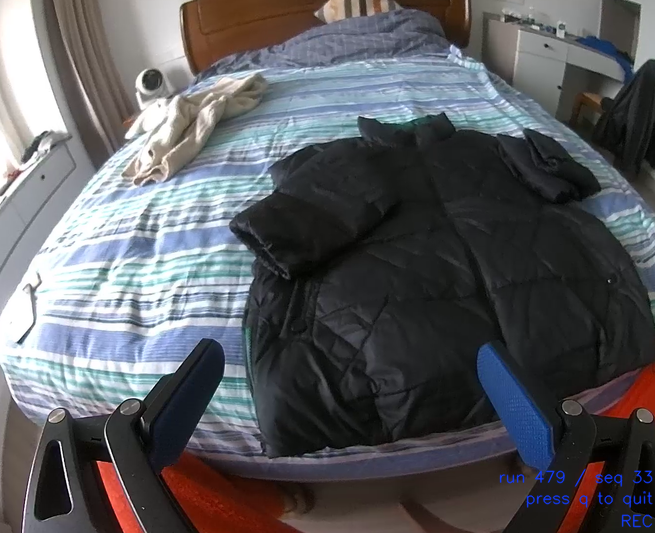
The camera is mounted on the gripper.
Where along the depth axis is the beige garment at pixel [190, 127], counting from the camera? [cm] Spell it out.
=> Seventy-five centimetres
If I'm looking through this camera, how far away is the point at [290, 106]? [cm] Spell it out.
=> Eighty-two centimetres
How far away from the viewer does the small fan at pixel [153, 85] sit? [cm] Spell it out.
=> One hundred fifty-two centimetres
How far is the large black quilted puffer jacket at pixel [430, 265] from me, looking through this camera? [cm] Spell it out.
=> Thirty centimetres
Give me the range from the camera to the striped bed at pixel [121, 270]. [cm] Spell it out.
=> Forty-three centimetres
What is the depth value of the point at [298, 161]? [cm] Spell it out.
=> Fifty-two centimetres
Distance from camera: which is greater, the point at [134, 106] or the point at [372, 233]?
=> The point at [134, 106]
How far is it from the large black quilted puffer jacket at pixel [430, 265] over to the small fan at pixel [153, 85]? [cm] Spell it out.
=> Two hundred fourteen centimetres
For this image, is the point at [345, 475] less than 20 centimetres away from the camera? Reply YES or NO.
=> NO
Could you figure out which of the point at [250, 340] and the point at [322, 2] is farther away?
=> The point at [322, 2]
